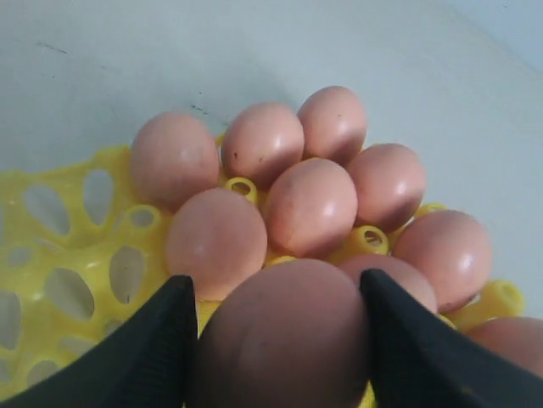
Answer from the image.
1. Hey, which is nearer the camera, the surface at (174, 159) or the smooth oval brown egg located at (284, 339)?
The smooth oval brown egg located at (284, 339)
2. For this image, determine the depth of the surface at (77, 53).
About 31.9 cm
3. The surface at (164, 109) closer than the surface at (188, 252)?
No
